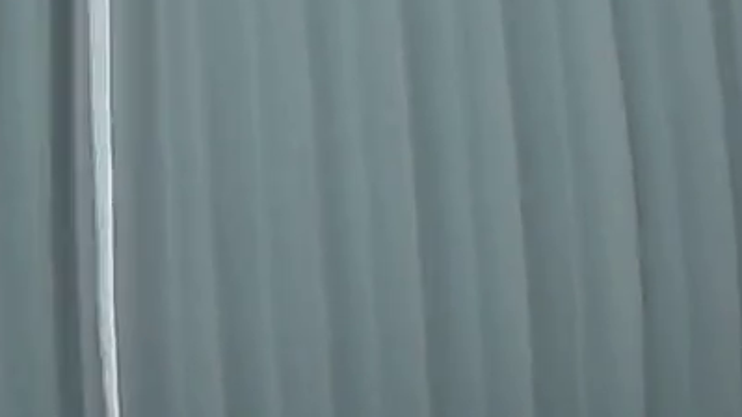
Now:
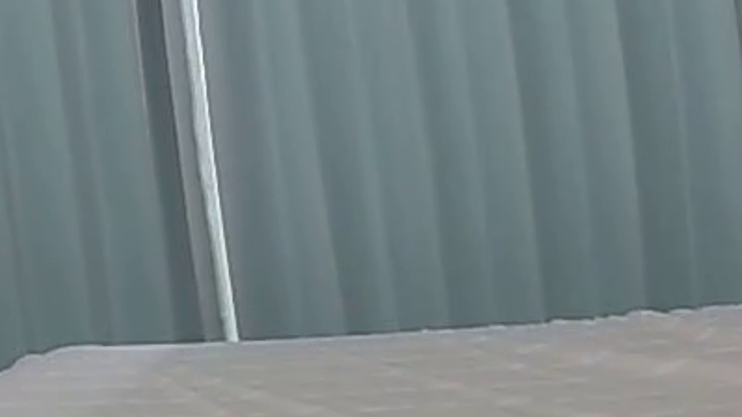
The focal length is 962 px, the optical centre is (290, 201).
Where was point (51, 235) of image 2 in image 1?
out of view
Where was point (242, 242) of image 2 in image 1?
[136, 413]
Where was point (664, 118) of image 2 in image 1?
[562, 315]
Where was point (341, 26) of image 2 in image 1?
[250, 205]
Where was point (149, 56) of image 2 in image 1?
[58, 218]
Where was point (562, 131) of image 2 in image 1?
[461, 323]
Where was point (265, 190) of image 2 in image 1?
[162, 362]
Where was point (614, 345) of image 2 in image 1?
out of view
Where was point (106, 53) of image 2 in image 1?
[16, 210]
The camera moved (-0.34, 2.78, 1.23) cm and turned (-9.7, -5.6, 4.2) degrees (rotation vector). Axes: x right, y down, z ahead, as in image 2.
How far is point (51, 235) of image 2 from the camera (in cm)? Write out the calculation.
Match in image 1: out of view, so can't triangulate
Depth ≈ 210.8 cm
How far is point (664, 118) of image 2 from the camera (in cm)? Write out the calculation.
Match in image 1: (562, 315)
Lens distortion: too large to triangulate
Depth ≈ 175.9 cm
